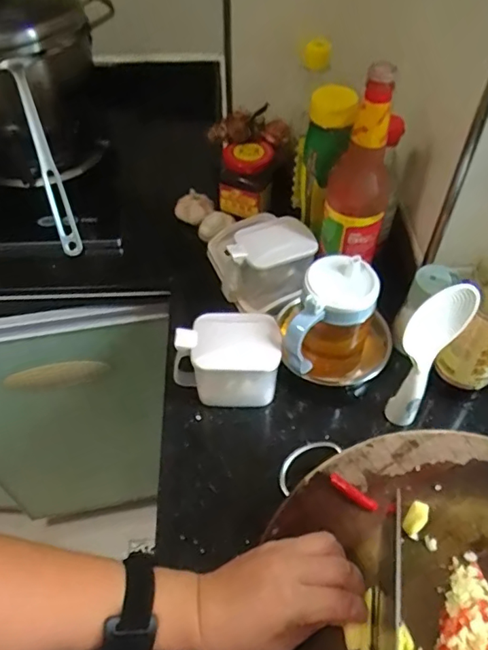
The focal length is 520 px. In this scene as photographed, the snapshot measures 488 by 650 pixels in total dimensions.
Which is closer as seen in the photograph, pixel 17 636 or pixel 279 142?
pixel 17 636

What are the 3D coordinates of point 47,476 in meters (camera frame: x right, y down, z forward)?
(-0.418, 0.324, 1.115)

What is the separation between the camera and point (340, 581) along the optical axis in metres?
0.382

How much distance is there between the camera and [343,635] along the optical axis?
1.309 feet

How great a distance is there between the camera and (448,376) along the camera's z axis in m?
0.578

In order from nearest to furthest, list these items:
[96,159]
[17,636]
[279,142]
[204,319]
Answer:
1. [17,636]
2. [204,319]
3. [279,142]
4. [96,159]

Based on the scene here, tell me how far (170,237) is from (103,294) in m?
0.138

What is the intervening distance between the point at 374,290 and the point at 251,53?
37.6 cm

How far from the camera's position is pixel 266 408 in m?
0.594

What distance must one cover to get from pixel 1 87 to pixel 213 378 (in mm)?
481

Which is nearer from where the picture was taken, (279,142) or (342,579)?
(342,579)

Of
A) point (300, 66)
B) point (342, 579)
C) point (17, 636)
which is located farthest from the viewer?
point (300, 66)

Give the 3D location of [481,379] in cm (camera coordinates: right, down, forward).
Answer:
(25.6, 5.9, 56.4)

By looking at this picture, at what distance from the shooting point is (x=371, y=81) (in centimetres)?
48.9

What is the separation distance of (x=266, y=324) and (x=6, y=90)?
475mm

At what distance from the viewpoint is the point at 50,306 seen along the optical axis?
2.420ft

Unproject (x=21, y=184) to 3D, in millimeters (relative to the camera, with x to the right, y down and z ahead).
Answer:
(-353, -223, 830)

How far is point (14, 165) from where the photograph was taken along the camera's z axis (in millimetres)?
857

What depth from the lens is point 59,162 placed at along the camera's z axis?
85.1 centimetres

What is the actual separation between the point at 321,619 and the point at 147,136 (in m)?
0.808

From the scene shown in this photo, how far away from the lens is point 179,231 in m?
0.793

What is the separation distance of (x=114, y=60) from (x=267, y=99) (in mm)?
465

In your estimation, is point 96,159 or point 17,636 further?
point 96,159
